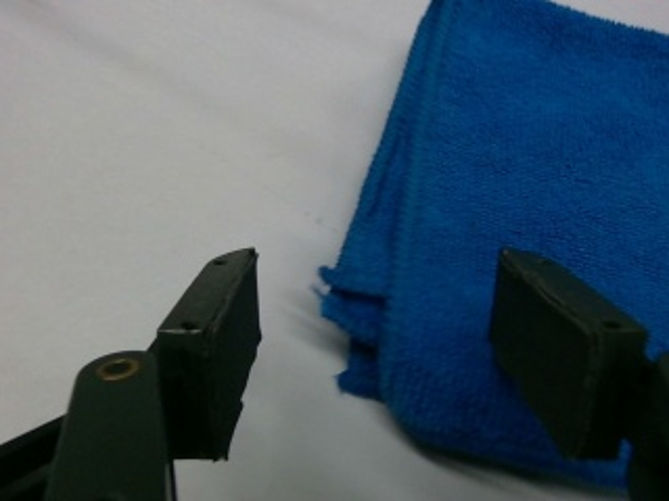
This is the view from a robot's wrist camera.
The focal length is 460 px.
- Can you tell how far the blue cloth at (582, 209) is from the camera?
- 14.2 cm.
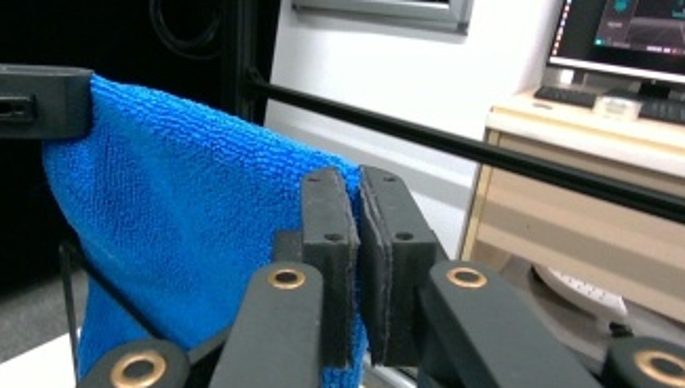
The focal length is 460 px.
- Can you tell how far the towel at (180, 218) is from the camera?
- 16.3 cm.
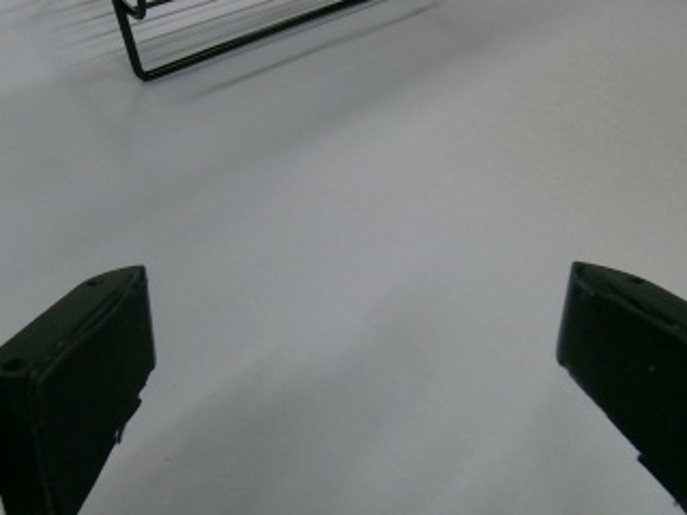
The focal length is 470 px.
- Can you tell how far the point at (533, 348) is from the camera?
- 15.2 cm.
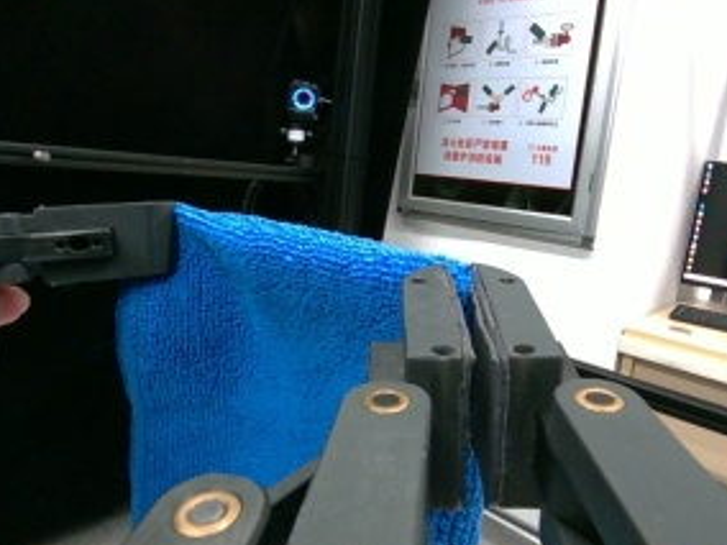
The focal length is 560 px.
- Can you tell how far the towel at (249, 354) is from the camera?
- 18.1 cm.
